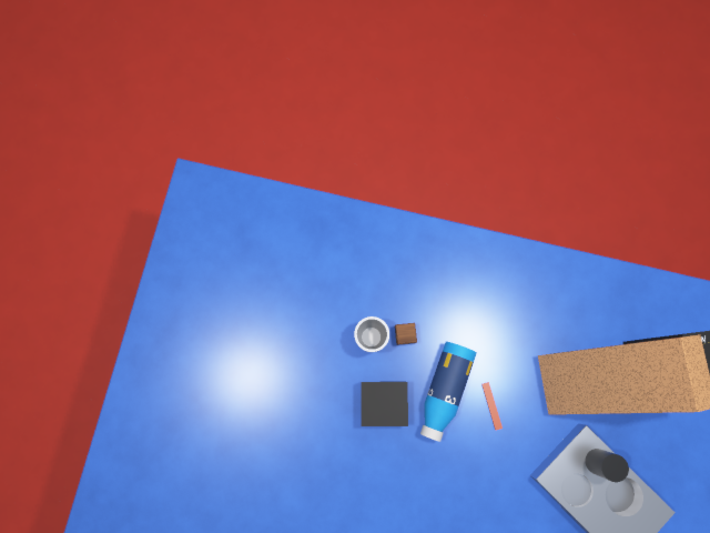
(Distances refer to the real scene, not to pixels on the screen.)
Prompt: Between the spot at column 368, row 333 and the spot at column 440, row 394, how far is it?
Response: 0.137m.

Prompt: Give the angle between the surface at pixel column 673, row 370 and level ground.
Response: 60°.

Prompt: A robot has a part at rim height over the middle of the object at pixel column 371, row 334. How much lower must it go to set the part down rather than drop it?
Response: 0.065m.

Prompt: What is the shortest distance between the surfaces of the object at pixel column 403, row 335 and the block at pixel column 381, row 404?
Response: 0.052m.

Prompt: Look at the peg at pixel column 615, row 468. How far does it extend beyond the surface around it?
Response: 0.059m.

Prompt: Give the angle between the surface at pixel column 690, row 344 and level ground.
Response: 30°.

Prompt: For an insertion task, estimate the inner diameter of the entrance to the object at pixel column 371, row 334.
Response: 0.041m.

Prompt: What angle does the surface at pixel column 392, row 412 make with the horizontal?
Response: 0°.

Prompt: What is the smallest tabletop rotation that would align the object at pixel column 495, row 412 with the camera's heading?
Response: 11°.

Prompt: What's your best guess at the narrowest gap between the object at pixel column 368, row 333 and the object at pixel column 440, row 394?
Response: 0.080m.

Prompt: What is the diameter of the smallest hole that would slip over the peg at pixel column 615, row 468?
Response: 0.035m.

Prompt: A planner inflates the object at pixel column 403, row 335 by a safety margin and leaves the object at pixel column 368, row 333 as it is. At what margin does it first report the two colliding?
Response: 0.014m.

